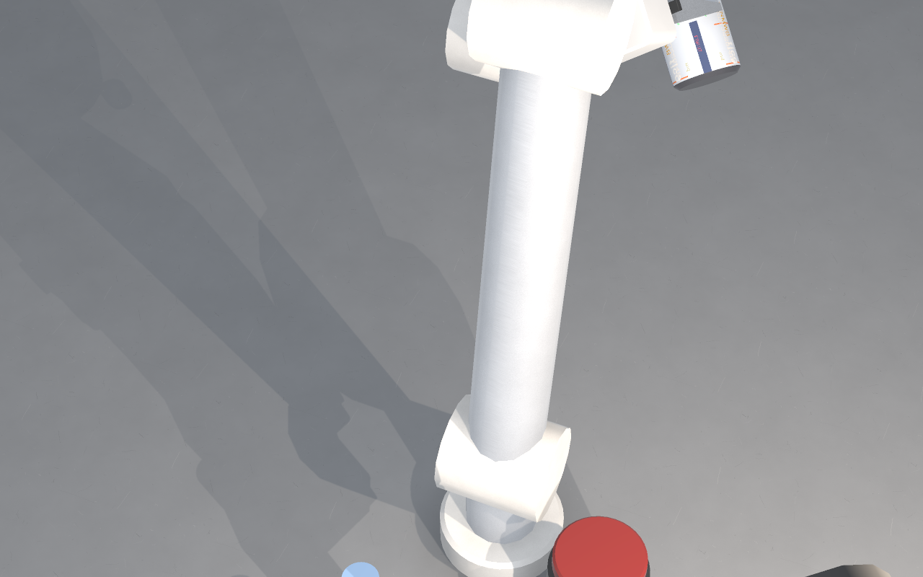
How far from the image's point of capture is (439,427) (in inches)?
58.31

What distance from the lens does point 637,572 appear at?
124.6 centimetres

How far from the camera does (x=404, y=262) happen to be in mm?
1616

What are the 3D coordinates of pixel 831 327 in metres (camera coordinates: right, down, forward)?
(0.364, 0.038, 1.559)

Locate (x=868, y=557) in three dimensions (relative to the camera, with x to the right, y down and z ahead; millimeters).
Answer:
(356, 236, 1387)

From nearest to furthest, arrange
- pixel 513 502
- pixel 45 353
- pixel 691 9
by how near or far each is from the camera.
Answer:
pixel 513 502 < pixel 691 9 < pixel 45 353

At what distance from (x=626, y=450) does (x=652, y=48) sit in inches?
14.46

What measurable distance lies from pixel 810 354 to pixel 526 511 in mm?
401

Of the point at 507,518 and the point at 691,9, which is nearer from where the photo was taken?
the point at 507,518

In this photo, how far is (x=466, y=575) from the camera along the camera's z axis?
1.372 m

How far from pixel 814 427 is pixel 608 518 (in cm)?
29.7

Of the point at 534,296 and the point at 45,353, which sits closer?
the point at 534,296

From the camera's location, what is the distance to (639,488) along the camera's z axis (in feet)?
4.710

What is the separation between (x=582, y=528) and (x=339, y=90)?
27.65 inches

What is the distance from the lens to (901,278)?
1.601 metres

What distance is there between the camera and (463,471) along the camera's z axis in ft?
4.213

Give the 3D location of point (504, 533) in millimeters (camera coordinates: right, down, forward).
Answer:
(36, 208, 1344)

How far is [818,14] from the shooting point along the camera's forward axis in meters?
1.873

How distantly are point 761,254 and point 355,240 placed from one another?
16.39 inches

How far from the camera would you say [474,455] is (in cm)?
127.9

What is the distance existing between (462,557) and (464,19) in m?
0.454

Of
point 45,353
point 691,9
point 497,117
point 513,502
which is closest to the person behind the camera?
point 497,117

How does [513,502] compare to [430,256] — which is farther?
[430,256]
